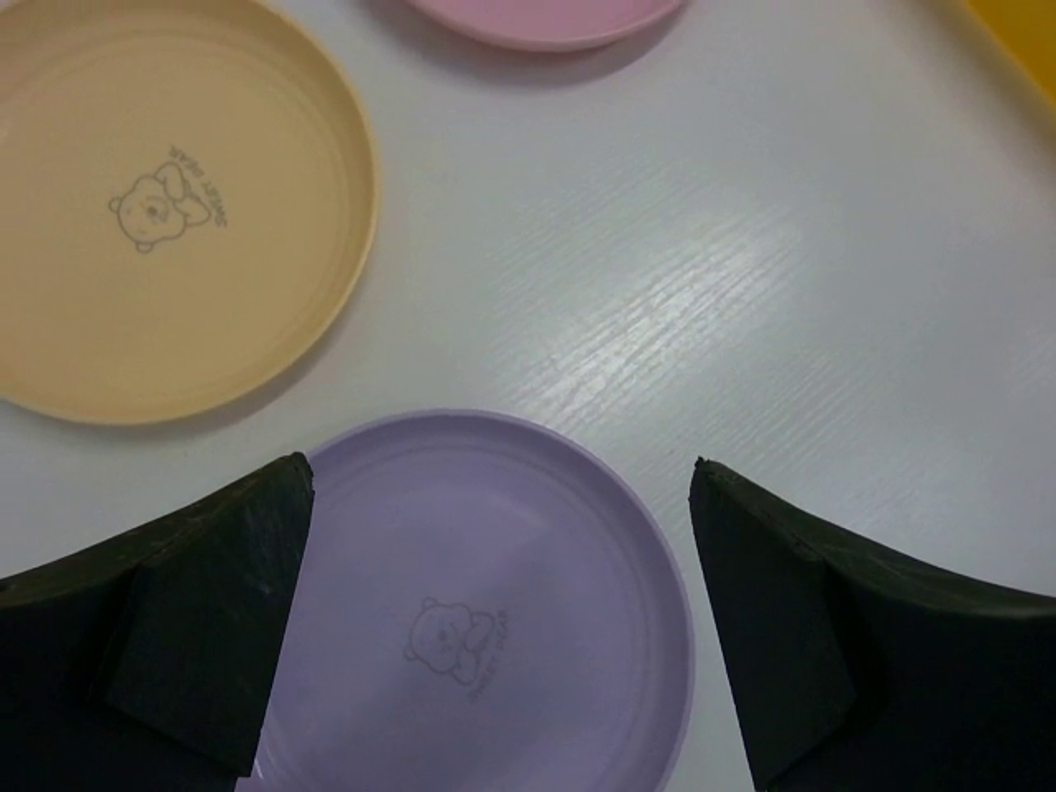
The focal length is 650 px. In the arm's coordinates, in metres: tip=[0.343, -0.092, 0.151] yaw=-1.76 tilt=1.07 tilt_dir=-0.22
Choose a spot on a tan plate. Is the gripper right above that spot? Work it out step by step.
Tan plate: pixel (188, 169)
Spot straight below the gripper: (505, 501)
Error right in the image ≈ -0.144 m
Error up in the image ≈ 0.149 m
Image right, in the arm's axes = (cos(yaw), sin(yaw)) = (cos(-1.76), sin(-1.76)) = (-0.188, -0.982)
Image up, in the arm's axes = (-sin(yaw), cos(yaw)) = (0.982, -0.188)
Move = error right * image right + error up * image up = -0.144 * (-0.188, -0.982) + 0.149 * (0.982, -0.188) = (0.173, 0.113) m
Goal = tip + move = (0.343, -0.092) + (0.173, 0.113) = (0.516, 0.021) m
Length of the move = sqrt(0.173^2 + 0.113^2) = 0.207 m
Lined up (within 0.02 m)? 0.207 >= 0.02, so no
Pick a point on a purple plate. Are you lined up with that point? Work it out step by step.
Purple plate: pixel (489, 636)
Spot straight below the gripper: (505, 501)
Error right in the image ≈ -0.007 m
Error up in the image ≈ -0.057 m
Image right, in the arm's axes = (cos(yaw), sin(yaw)) = (cos(-1.76), sin(-1.76)) = (-0.188, -0.982)
Image up, in the arm's axes = (-sin(yaw), cos(yaw)) = (0.982, -0.188)
Move = error right * image right + error up * image up = -0.007 * (-0.188, -0.982) + (-0.057) * (0.982, -0.188) = (-0.055, 0.018) m
Goal = tip + move = (0.343, -0.092) + (-0.055, 0.018) = (0.288, -0.074) m
Length of the move = sqrt((-0.055)^2 + 0.018^2) = 0.058 m
Lined up (within 0.02 m)? 0.058 >= 0.02, so no
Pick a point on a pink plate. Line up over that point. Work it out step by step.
Pink plate: pixel (537, 25)
Spot straight below the gripper: (505, 501)
Error right in the image ≈ 0.016 m
Error up in the image ≈ 0.226 m
Image right, in the arm's axes = (cos(yaw), sin(yaw)) = (cos(-1.76), sin(-1.76)) = (-0.188, -0.982)
Image up, in the arm's axes = (-sin(yaw), cos(yaw)) = (0.982, -0.188)
Move = error right * image right + error up * image up = 0.016 * (-0.188, -0.982) + 0.226 * (0.982, -0.188) = (0.219, -0.058) m
Goal = tip + move = (0.343, -0.092) + (0.219, -0.058) = (0.562, -0.150) m
Length of the move = sqrt(0.219^2 + (-0.058)^2) = 0.227 m
Already lined up (within 0.02 m)? 0.227 >= 0.02, so no
